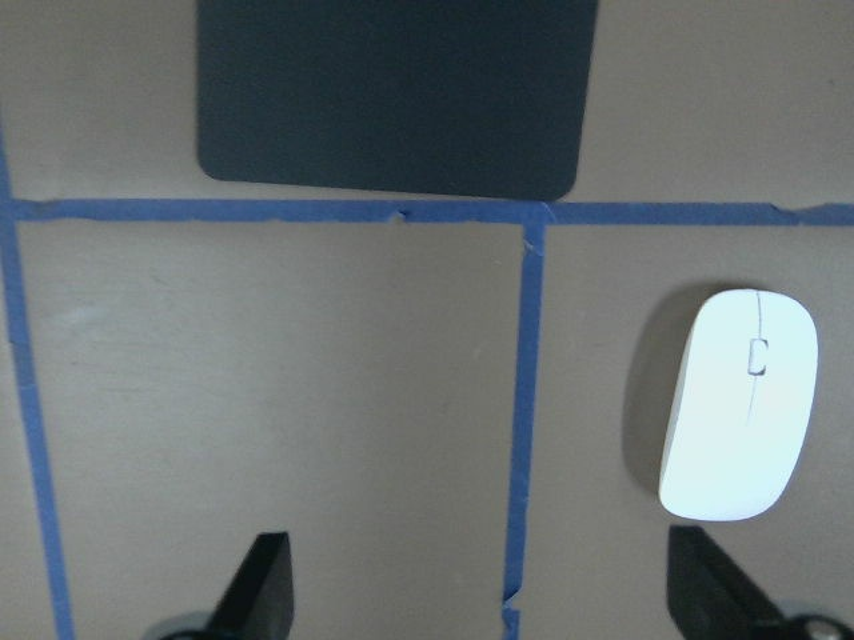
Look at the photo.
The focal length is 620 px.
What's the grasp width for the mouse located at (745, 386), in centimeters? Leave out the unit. 5.9
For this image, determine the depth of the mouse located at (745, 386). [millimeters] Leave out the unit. 272
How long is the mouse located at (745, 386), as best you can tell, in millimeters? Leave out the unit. 110
